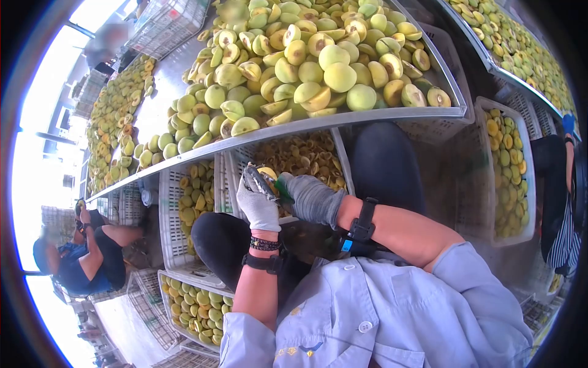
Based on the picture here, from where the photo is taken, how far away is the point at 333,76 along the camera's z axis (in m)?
0.289

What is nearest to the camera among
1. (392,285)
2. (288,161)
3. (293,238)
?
(392,285)

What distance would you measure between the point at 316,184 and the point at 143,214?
123.4cm

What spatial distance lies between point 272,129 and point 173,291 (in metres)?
0.794

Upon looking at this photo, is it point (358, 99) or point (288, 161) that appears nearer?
point (358, 99)

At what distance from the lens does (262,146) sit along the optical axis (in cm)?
74.6

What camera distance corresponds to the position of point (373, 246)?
30.0 cm

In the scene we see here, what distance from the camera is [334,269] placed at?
282 millimetres

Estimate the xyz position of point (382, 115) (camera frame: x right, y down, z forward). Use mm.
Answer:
(145, -131, 290)

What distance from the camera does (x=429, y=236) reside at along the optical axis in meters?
0.222

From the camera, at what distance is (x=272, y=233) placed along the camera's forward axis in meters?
0.316

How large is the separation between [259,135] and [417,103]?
319 millimetres

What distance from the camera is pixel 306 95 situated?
310 mm

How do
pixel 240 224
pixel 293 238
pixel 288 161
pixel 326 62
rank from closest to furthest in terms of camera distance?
pixel 326 62
pixel 240 224
pixel 288 161
pixel 293 238

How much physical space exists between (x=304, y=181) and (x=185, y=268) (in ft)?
2.211

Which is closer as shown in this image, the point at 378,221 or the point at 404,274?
the point at 404,274

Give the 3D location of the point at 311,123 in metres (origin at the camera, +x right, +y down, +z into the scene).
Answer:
(0.021, -0.119, 0.323)

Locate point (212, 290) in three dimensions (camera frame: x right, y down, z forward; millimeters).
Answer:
(-308, 351, 537)

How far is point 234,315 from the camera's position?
25.1cm

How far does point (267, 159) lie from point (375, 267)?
553 mm

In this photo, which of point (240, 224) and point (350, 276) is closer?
point (350, 276)

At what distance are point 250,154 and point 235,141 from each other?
37.6cm

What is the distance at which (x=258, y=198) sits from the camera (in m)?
0.307
